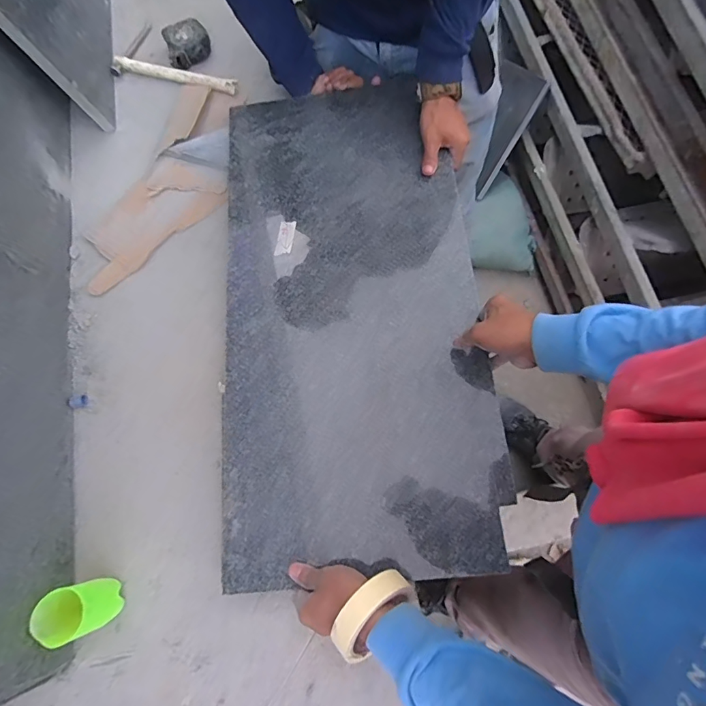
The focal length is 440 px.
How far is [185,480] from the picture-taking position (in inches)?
25.30

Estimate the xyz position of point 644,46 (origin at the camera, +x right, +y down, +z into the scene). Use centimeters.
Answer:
(66.3, -69.7, 100.7)

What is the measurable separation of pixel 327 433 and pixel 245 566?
0.608 ft

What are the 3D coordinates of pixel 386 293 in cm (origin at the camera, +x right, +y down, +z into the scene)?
(4.8, -8.6, 63.6)

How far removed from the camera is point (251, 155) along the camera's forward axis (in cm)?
73.8

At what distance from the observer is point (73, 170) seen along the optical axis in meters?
0.82

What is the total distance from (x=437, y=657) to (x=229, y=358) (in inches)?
16.89

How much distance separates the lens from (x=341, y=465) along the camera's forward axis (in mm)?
561

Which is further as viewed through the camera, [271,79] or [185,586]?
[271,79]

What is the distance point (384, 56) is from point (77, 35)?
1.822 ft

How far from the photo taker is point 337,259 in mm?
660

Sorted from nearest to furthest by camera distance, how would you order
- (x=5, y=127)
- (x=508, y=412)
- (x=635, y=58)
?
(x=5, y=127) < (x=635, y=58) < (x=508, y=412)

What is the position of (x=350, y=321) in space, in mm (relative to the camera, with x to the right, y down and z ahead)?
(-3, -45, 625)

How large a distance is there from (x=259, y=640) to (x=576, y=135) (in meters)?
1.39

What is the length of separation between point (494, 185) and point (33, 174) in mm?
1285

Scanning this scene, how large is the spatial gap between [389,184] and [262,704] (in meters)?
0.72

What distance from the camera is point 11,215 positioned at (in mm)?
592

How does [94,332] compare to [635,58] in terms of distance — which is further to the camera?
[635,58]

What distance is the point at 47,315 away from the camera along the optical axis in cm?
64.4

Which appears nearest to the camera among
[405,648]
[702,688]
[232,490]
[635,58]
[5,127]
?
[702,688]

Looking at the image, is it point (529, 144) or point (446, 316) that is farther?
point (529, 144)

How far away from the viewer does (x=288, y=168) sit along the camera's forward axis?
72.4 cm

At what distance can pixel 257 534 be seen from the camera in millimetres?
543
